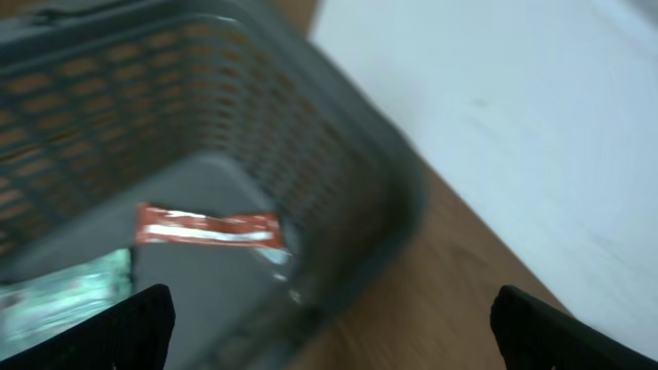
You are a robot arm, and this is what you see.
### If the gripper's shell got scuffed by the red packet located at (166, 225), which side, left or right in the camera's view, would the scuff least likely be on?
Right.

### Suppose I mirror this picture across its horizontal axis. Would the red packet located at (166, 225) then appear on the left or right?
Left.

